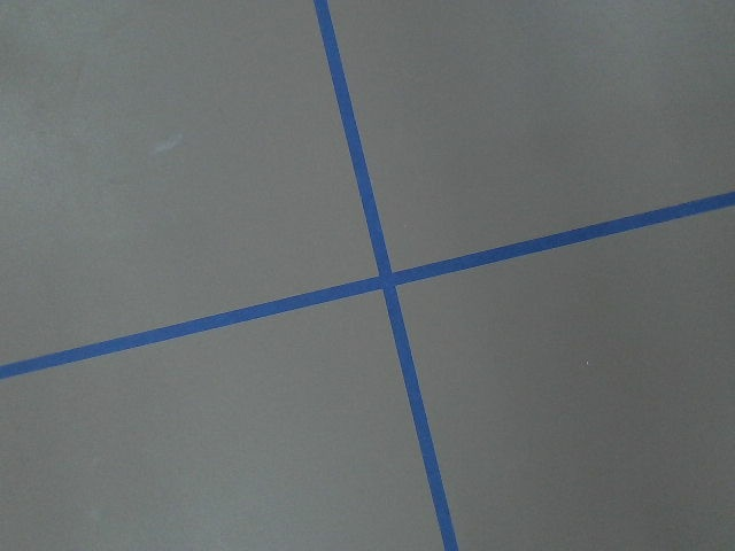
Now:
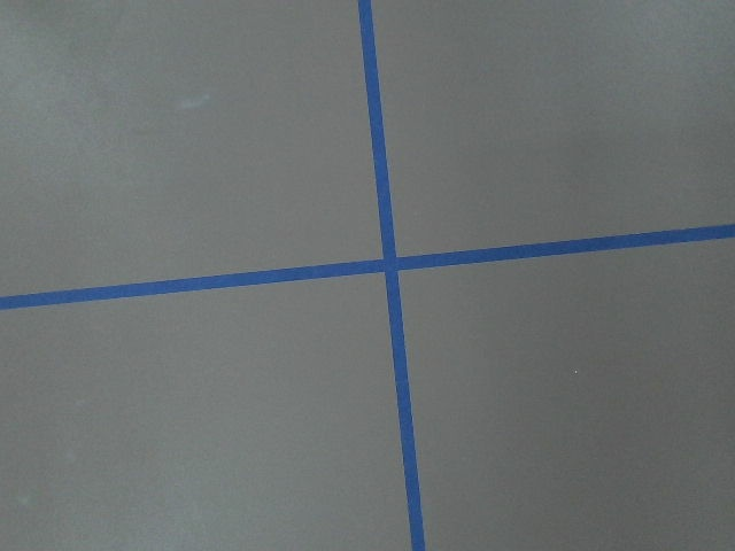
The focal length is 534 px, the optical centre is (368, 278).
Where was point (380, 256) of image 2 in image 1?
[376, 274]
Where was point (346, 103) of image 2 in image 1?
[320, 125]
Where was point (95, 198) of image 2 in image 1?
[82, 253]
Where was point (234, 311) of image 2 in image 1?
[237, 348]
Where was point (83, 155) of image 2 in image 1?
[64, 212]
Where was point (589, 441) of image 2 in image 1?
[610, 430]
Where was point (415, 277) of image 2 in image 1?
[413, 290]
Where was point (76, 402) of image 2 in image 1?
[92, 460]
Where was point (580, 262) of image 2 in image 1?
[577, 252]
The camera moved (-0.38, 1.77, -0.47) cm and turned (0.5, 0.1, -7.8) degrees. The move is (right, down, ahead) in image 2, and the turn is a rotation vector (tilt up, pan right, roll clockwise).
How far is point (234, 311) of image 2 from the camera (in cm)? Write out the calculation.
Match in image 1: (237, 348)
Lens distortion: small
Corrected for the turn = (237, 348) rotated by (-0.5, -0.1, 7.8) degrees = (227, 334)
Parallax in y = 334 − 311 = 23 px
Pixels from centre = 334 − 278 = 56 px
Depth = (focal length × move down − pixels from centre × move ahead) ÷ parallax = (534 × 1.77 − 56 × (-0.47)) ÷ 23 = (945.18 − (-26.32)) ÷ 23 = 971.5 ÷ 23 = 42.2 cm
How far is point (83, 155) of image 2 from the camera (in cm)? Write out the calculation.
Match in image 1: (64, 212)
Lens distortion: small
Corrected for the turn = (64, 212) rotated by (-0.5, -0.1, 7.8) degrees = (75, 176)
Parallax in y = 176 − 155 = 21 px
Pixels from centre = 176 − 278 = -102 px
Depth = (focal length × move down − pixels from centre × move ahead) ÷ parallax = (534 × 1.77 − (-102) × (-0.47)) ÷ 21 = (945.18 − 47.94) ÷ 21 = 897.24 ÷ 21 = 42.7 cm
